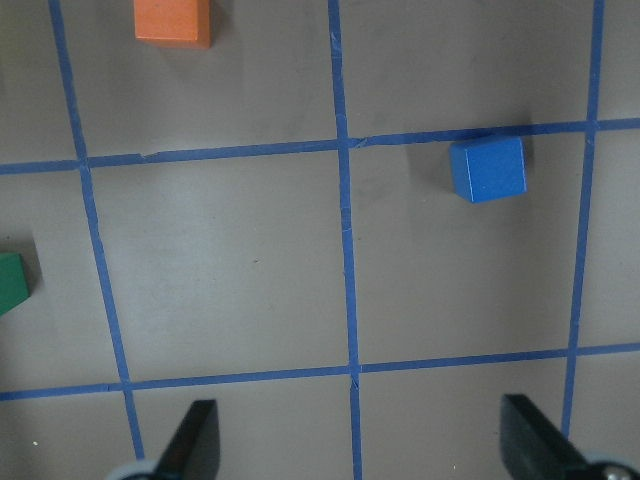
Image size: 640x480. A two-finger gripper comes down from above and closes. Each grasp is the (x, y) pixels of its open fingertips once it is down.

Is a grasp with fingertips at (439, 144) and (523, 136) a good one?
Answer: Yes

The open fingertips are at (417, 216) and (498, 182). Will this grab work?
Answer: No

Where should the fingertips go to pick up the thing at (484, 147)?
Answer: [[438, 175], [529, 153]]

